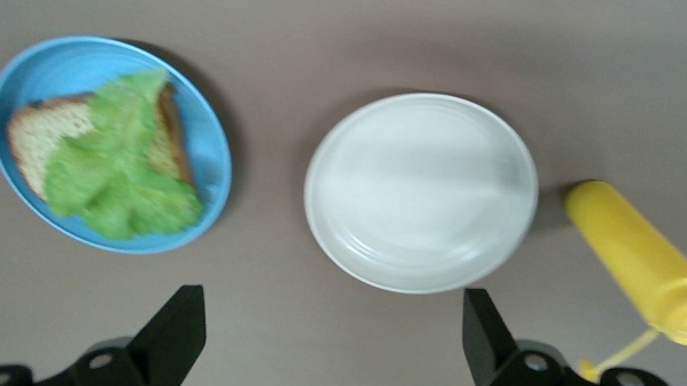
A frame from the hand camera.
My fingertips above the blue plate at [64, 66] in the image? no
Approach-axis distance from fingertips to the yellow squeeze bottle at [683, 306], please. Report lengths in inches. 4.0 in
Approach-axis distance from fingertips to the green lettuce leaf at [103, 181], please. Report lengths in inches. 7.9 in
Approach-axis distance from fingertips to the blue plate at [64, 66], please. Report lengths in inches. 8.2 in
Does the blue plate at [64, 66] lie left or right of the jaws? left
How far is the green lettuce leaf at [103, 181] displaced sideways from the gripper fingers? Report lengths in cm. 20.6 cm left
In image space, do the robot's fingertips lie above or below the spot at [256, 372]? above
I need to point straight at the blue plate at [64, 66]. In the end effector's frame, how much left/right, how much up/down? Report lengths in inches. 9.2 in left and 3.7 in up
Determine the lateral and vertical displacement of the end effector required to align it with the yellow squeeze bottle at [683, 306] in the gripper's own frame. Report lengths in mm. 209 mm right and 59 mm down
